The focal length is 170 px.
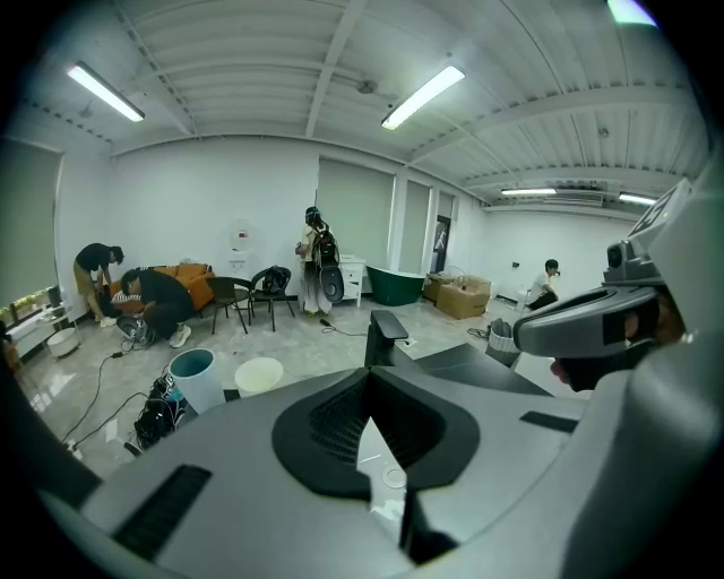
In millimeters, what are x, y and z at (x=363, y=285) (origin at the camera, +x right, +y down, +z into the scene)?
(-25, -17, 3081)

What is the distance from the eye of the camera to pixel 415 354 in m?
1.658

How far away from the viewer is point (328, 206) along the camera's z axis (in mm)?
2640

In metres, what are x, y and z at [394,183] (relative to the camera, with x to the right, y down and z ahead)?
(0.567, -2.005, 3.009)

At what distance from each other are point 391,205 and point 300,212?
173.5 cm

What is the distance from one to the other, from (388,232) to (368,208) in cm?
62.2

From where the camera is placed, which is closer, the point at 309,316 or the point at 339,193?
the point at 309,316

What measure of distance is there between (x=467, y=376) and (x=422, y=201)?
3736 millimetres

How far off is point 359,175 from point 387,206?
0.779m

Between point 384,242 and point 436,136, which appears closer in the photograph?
point 436,136

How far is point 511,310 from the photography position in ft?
10.065

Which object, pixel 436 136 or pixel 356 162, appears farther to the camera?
pixel 356 162

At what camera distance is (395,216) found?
3128 millimetres

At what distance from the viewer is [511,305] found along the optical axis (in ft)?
11.083

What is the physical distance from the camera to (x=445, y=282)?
9.921 feet

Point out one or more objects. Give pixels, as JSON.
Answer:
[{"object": "faucet", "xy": [384, 334]}]

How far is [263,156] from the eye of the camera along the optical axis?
191.9cm

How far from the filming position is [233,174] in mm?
1814
